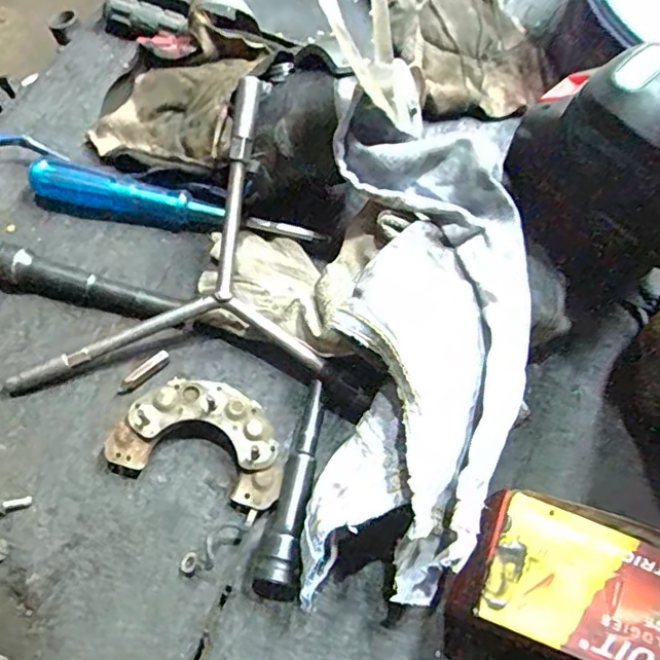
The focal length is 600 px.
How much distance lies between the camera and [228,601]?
314 millimetres

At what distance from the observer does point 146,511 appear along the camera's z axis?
325 millimetres

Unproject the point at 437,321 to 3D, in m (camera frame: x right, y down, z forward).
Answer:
(0.055, -0.004, 0.306)

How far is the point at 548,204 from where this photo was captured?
1.196 feet

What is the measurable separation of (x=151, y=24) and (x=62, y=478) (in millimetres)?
343

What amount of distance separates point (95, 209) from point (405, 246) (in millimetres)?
215

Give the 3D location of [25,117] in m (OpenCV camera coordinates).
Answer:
(-0.222, -0.155, 0.436)

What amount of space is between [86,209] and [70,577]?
23.2 cm

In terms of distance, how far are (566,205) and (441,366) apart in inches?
5.70

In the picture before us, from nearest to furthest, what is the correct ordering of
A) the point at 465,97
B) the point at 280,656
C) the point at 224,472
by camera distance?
the point at 280,656 < the point at 224,472 < the point at 465,97

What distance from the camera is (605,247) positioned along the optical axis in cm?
36.4

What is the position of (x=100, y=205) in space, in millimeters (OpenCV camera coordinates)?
(-154, -83, 399)

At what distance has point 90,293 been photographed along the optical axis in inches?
14.53

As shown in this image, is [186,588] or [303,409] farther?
[303,409]

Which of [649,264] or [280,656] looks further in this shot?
[649,264]

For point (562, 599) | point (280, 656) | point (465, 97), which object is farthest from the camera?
point (465, 97)

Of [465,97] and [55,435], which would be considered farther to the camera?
[465,97]

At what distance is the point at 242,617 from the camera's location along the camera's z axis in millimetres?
310

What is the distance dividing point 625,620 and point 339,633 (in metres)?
0.14

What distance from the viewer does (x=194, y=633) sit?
0.30m

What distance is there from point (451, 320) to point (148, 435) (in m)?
0.17

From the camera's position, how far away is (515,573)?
26.9 centimetres

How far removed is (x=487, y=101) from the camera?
1.477ft
